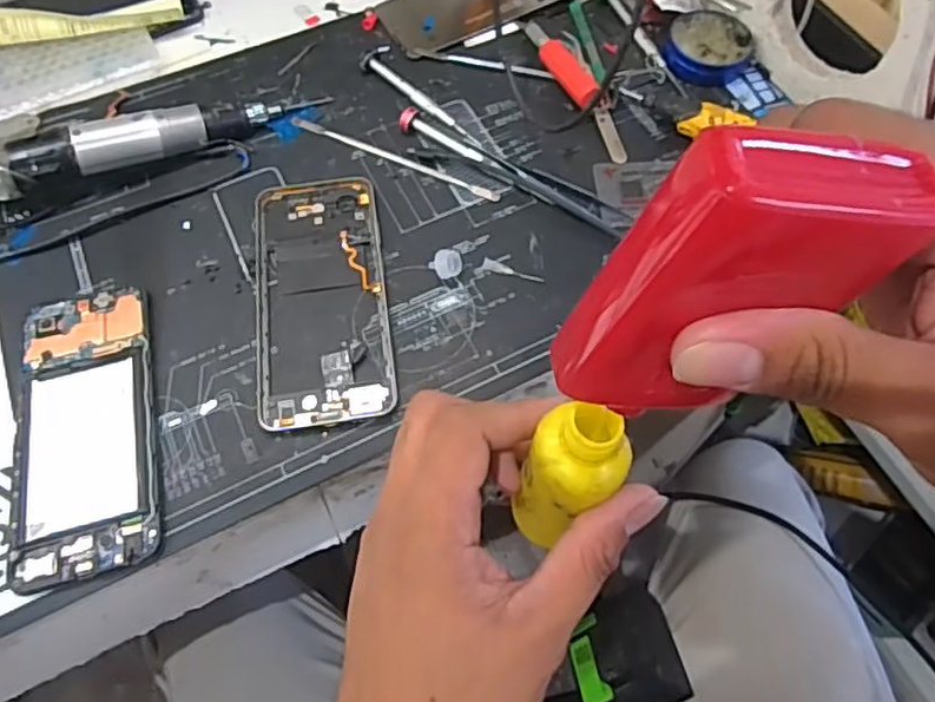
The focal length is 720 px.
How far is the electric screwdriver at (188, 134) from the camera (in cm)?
49.0
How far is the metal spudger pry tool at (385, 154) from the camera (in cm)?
50.3
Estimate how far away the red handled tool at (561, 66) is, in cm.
53.3
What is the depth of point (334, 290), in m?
0.440
